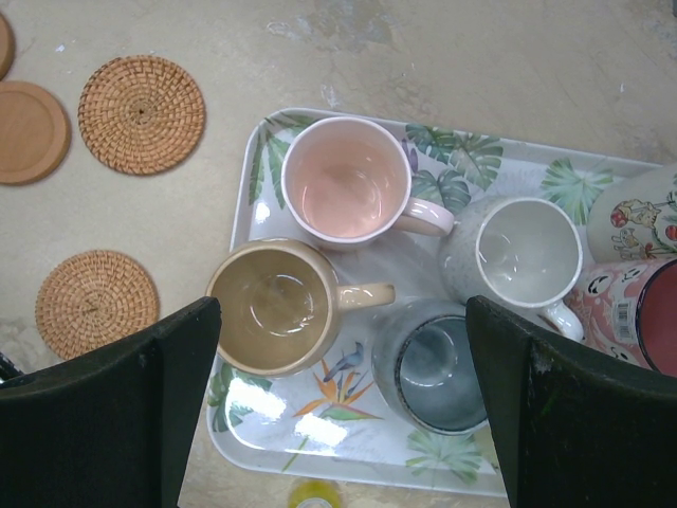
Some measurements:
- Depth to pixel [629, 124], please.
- About 398 millimetres.
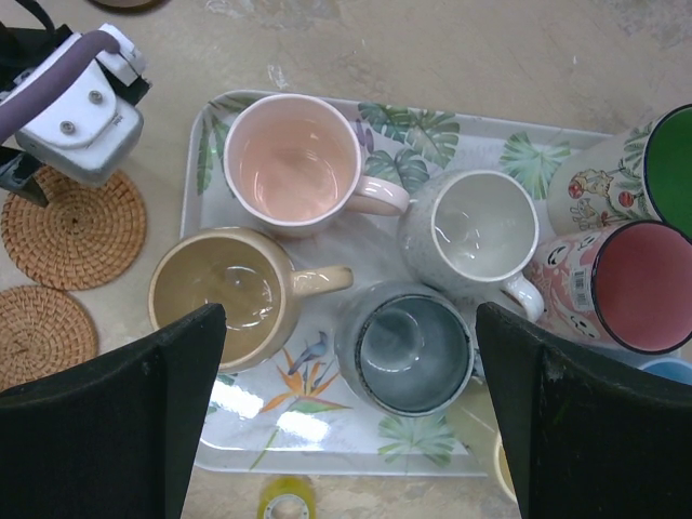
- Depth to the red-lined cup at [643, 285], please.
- About 315 millimetres.
